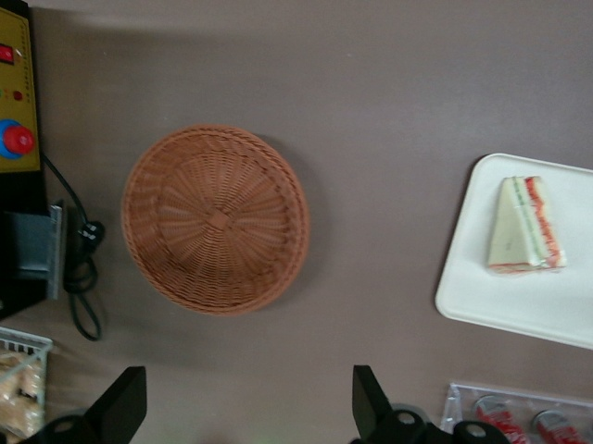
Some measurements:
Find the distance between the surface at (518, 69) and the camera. About 50.1 cm.
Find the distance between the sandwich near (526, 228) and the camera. About 48.4 cm.
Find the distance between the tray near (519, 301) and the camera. About 56.3 cm.
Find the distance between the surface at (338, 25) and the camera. About 51.6 cm.
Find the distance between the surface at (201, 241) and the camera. About 58.9 cm.
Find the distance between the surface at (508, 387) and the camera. About 59.5 cm.
